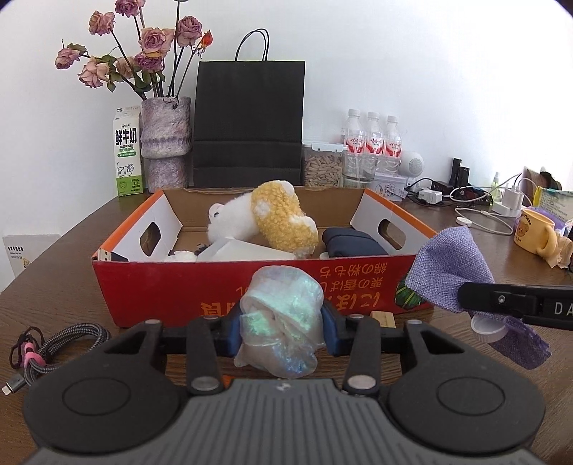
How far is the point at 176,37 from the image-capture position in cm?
40.7

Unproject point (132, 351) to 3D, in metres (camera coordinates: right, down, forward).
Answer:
(-0.055, 0.040, 0.079)

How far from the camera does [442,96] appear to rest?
26.32 inches

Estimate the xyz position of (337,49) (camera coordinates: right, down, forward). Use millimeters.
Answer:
(148, -526, 596)

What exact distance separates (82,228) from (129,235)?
27.7cm

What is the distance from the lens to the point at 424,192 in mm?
658

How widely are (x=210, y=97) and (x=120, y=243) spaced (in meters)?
0.456

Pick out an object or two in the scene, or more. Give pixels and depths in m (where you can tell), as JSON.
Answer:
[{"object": "yellow-and-white plush toy", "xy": [283, 218], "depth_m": 0.298}, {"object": "braided cable", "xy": [54, 347]}, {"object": "small tan block", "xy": [383, 318]}, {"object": "yellow mug", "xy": [534, 233]}, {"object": "crumpled iridescent plastic bag", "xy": [283, 308], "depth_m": 0.122}, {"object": "dark pouch", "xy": [351, 243], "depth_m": 0.292}]

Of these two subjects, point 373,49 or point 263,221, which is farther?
point 373,49

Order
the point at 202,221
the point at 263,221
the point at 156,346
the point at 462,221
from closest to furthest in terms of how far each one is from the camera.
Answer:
the point at 156,346
the point at 263,221
the point at 202,221
the point at 462,221

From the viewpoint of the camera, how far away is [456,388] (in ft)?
0.159

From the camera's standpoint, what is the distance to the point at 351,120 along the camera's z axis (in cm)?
65.5

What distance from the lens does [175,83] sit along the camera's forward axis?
1.873ft

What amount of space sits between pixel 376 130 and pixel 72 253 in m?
0.754

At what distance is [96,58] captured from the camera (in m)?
0.359

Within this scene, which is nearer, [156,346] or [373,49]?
[156,346]

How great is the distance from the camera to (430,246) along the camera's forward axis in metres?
0.173

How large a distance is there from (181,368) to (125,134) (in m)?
0.605
